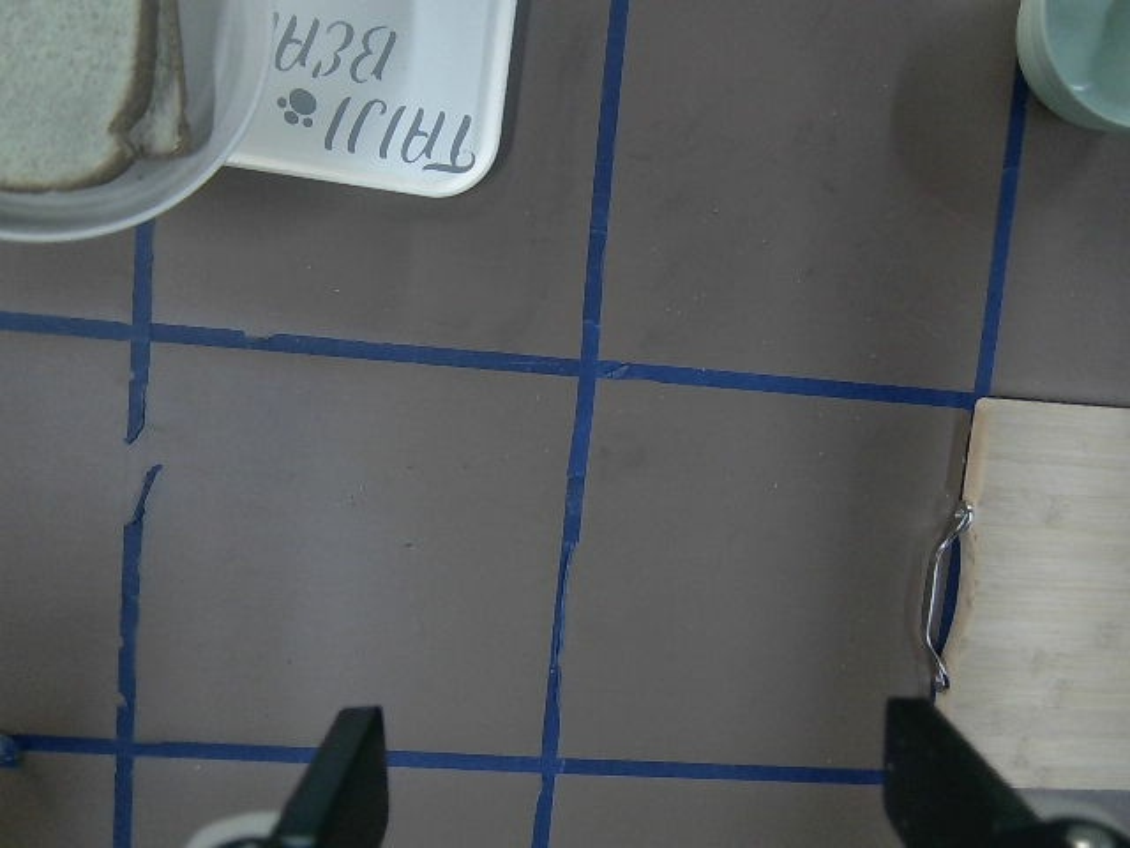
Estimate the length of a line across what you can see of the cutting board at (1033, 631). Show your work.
Physical size: about 23.9 cm
Edges: (1033, 403), (1033, 787)
Size in pixels = 787 - 403 = 384 px
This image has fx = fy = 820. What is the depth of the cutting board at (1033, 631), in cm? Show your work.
Distance = focal length * physical size / size in pixels = 820 * 23.9 / 384 = 51.0 cm
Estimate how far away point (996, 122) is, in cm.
47.0
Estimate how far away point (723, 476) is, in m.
0.481
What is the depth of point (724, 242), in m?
0.465
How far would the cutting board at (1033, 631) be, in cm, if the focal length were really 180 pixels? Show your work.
Distance = focal length * physical size / size in pixels = 180 * 23.9 / 384 = 11.2 cm
